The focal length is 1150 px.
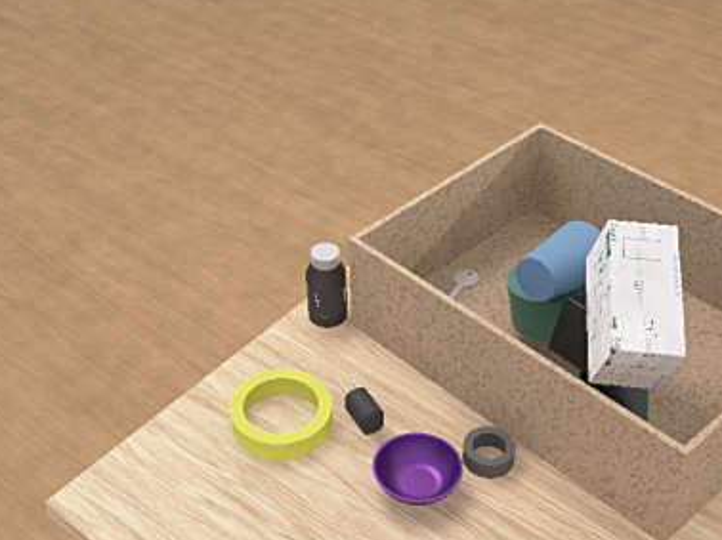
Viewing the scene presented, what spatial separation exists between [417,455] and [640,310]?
25.1 cm

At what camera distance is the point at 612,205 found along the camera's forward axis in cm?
131.1

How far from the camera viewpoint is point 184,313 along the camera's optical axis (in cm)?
221.9

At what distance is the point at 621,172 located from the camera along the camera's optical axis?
1278 millimetres

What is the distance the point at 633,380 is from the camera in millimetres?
1062

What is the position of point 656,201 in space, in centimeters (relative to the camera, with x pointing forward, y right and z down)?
(126.1, 31.3, -7.3)

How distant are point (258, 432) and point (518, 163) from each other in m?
0.46

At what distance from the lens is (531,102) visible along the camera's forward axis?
277.4 centimetres

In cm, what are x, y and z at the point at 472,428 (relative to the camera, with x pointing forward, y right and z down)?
(114.6, 10.9, 15.6)

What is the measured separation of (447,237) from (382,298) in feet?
0.50

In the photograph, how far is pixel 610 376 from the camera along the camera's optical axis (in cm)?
105.8

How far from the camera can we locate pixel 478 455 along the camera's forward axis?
3.592ft

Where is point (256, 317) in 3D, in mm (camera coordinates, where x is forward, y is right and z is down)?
(2208, -200, 92)

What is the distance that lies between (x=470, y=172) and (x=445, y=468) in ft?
1.14

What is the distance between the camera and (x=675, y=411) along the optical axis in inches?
45.57

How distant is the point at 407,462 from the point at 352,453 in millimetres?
56

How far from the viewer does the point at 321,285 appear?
122.0 centimetres
